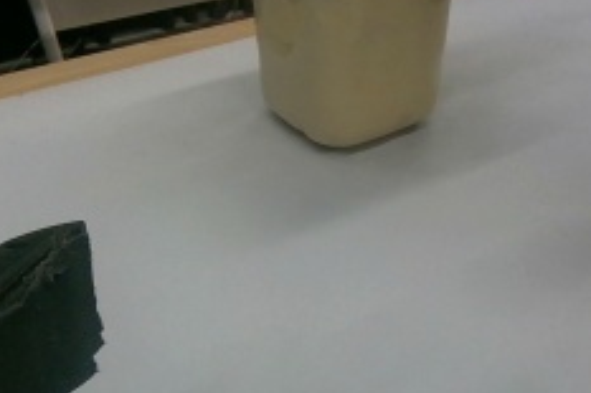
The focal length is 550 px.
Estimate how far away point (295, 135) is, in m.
0.32
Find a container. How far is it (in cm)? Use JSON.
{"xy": [351, 24], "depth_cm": 25.0}
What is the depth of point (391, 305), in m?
0.21
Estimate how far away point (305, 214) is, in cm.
25.8
